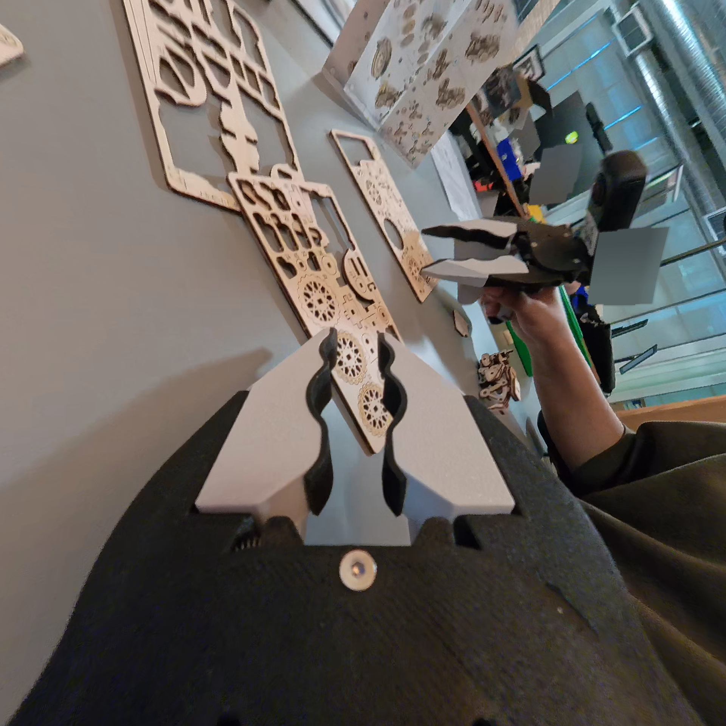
(1) I want to know how far the point at column 234, row 660 is from the camera. (Unit: cm)
Solution: 4.1 centimetres
(2) Straight-line distance, the point at column 683, row 20 to the point at column 674, row 638 (cm)?
Solution: 665.5 centimetres
(3) Depth estimate for the point at column 677, row 528, please. (Unit: cm)
Solution: 27.1 centimetres
(4) Is the point at column 533, row 282 farther from the camera than the point at column 683, row 20, or is it the other way around?
Solution: the point at column 683, row 20
(5) Tell me which of the point at column 275, row 131 and the point at column 528, row 261 sits nearer to the lens.
Solution: the point at column 275, row 131
(6) Estimate the distance from the camera to the point at column 674, row 638. (Unit: cm)
Solution: 18.7 centimetres
